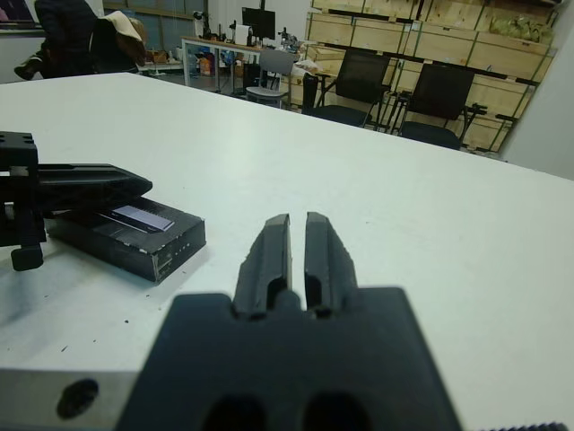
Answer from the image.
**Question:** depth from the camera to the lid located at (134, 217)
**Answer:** 18.6 centimetres

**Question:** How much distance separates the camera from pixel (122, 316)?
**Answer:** 15.1 centimetres

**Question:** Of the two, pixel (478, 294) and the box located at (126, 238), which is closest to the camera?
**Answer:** the box located at (126, 238)

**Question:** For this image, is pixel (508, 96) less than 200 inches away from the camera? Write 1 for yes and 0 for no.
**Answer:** 1

